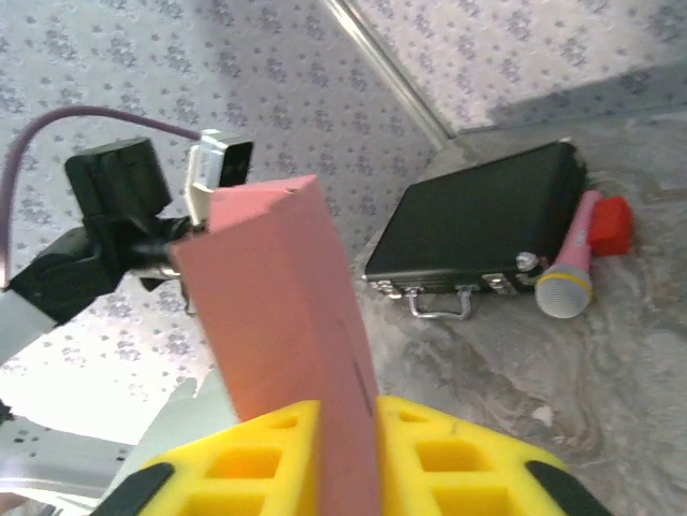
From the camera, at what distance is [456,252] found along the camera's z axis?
541mm

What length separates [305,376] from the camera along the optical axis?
3.78 inches

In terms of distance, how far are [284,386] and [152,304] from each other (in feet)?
2.487

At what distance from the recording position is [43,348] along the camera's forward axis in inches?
27.79

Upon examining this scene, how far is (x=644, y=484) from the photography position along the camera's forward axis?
12.30 inches

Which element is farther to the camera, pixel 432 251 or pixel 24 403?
pixel 24 403

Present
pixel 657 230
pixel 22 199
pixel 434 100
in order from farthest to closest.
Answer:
pixel 434 100 → pixel 22 199 → pixel 657 230

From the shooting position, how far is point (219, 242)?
87 millimetres

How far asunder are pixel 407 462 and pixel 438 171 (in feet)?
2.786

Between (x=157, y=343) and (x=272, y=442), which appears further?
(x=157, y=343)

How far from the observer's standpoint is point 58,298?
36.0 centimetres

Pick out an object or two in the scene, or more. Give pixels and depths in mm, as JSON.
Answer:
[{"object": "black case", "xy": [483, 231], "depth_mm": 526}, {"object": "red block", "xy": [609, 226], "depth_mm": 444}, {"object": "folded pink panel", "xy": [283, 290], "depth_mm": 92}, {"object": "pink microphone", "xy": [565, 280], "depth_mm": 418}]

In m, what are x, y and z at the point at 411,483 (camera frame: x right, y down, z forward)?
(0.009, 0.032, 0.059)

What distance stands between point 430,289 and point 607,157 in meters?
0.291

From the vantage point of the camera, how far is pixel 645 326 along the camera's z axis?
0.383 meters

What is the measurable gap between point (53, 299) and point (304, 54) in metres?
0.650

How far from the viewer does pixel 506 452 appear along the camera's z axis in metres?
0.066

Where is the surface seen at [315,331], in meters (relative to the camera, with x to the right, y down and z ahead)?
(-0.007, 0.017, 0.096)
